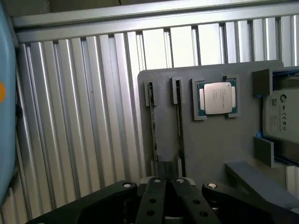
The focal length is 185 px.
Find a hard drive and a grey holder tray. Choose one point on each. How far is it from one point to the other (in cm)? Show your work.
Hard drive: pixel (282, 116), depth ≈ 22.0 cm
Grey holder tray: pixel (215, 140), depth ≈ 26.7 cm
Difference across the image ≈ 7.4 cm
Depth difference = 26.7 − 22.0 = 4.7 cm
Straight-line distance = √(difference across the image² + depth difference²) = √(7.4² + 4.7²) = 8.8 cm
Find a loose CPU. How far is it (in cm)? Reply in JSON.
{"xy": [217, 98], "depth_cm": 24.9}
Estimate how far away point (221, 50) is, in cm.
26.6
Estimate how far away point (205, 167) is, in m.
0.271
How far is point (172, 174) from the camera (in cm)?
12.4
